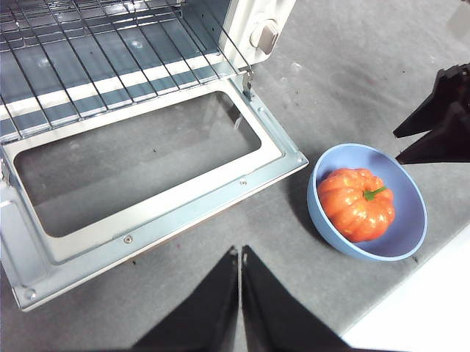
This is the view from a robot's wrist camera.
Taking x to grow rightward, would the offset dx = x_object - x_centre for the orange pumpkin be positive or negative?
positive

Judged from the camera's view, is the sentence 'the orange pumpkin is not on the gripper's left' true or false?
true

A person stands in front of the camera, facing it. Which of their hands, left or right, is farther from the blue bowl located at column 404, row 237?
right

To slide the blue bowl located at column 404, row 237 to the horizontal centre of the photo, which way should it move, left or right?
left

